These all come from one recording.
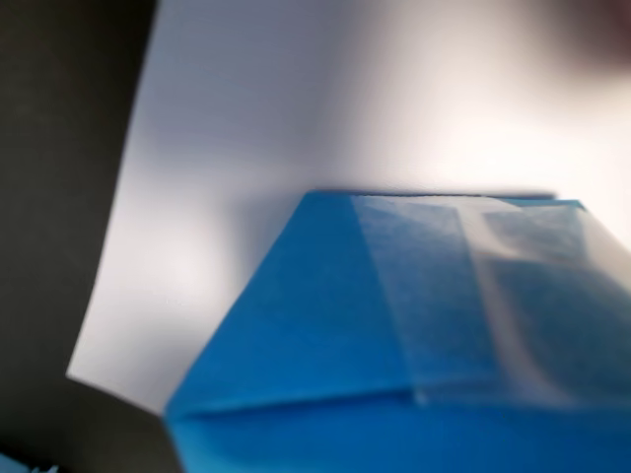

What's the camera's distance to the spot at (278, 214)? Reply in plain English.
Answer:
Seen from the camera, the spot at (278, 214) lies at a depth of 10.1 centimetres.
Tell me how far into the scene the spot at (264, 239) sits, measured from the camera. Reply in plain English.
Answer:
Relative to the camera, the spot at (264, 239) sits at a depth of 10.5 centimetres.
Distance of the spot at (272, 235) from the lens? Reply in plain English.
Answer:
From where the picture was taken, the spot at (272, 235) is about 10.4 centimetres away.
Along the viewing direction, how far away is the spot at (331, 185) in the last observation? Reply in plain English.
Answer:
Looking through the camera, the spot at (331, 185) in the last observation is about 9.6 centimetres away.
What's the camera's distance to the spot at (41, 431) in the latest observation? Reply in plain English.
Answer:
Looking through the camera, the spot at (41, 431) in the latest observation is about 14.6 centimetres away.
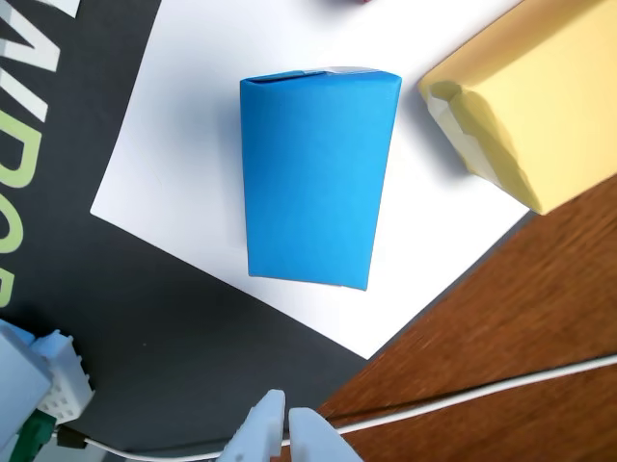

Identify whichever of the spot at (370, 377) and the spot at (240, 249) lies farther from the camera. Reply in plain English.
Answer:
Measured from the camera, the farther of the spot at (370, 377) and the spot at (240, 249) is the spot at (370, 377).
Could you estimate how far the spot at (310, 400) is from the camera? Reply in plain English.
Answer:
The spot at (310, 400) sits 24.5 centimetres from the camera.
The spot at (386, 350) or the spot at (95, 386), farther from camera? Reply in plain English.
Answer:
When the spot at (386, 350) and the spot at (95, 386) are compared by camera distance, the farther is the spot at (95, 386).
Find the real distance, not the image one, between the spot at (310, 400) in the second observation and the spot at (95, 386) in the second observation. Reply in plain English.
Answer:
The vector from the spot at (310, 400) in the second observation to the spot at (95, 386) in the second observation has a length of 16.9 centimetres.
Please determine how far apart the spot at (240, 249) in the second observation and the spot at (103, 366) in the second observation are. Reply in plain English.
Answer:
The estimated distance from the spot at (103, 366) in the second observation to the spot at (240, 249) in the second observation is 15.2 centimetres.
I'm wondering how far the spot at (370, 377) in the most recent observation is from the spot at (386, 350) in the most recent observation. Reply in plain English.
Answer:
As the crow flies, the spot at (386, 350) in the most recent observation to the spot at (370, 377) in the most recent observation is 2.6 centimetres.
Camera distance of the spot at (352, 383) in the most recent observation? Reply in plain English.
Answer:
The camera is separated from the spot at (352, 383) in the most recent observation by 23.3 centimetres.
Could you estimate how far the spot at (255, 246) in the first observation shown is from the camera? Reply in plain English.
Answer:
The photo places the spot at (255, 246) in the first observation shown at a depth of 10.6 centimetres.
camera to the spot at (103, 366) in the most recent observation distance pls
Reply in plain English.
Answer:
The estimated depth of the spot at (103, 366) in the most recent observation from the camera is 25.2 centimetres.
